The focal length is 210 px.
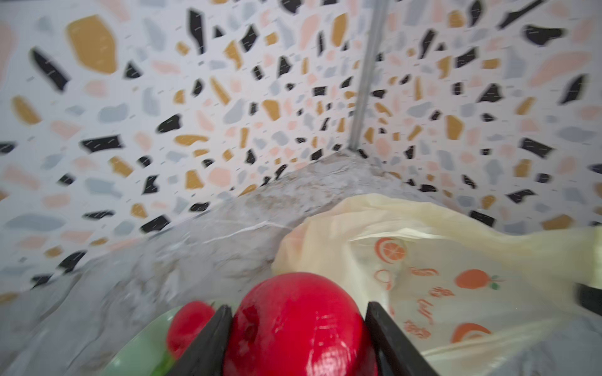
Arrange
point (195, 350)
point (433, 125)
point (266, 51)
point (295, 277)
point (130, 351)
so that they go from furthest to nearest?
1. point (433, 125)
2. point (266, 51)
3. point (130, 351)
4. point (295, 277)
5. point (195, 350)

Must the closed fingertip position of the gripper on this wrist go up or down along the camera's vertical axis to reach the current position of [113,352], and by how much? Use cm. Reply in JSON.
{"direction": "down", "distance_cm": 16.8}

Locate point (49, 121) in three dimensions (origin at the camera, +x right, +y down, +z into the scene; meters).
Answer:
(-0.358, -0.102, 0.303)

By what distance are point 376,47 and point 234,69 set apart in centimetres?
43.2

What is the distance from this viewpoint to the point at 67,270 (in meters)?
0.414

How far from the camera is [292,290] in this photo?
7.9 centimetres

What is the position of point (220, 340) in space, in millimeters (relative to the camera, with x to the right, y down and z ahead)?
(-26, 45, 71)

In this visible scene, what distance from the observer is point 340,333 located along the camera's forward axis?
71 millimetres

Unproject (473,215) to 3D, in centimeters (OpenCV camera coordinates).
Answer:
(48.4, 5.1, 57.8)

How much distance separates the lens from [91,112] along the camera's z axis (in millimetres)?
327

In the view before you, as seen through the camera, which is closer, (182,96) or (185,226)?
(182,96)

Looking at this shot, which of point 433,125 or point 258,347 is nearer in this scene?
point 258,347

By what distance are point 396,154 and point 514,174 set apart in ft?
0.927

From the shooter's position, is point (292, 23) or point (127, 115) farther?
point (292, 23)

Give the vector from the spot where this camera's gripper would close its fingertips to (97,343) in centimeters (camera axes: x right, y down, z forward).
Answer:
(-30.7, 16.1, 22.6)

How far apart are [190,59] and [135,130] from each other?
15.3cm

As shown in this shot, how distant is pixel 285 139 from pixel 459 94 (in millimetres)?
446

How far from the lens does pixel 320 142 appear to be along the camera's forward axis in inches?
27.41

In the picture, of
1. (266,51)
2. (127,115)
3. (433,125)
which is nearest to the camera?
(127,115)

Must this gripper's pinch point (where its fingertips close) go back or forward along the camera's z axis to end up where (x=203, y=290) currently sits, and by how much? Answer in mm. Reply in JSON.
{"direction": "forward", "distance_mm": 289}

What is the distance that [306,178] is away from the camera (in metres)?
0.631

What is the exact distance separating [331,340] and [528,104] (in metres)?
0.630

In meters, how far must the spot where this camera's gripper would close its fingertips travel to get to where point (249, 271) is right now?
0.344

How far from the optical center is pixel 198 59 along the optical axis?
0.382 m

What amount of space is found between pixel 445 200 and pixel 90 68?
0.823 metres

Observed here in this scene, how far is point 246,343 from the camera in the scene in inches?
2.75

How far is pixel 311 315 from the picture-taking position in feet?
0.234
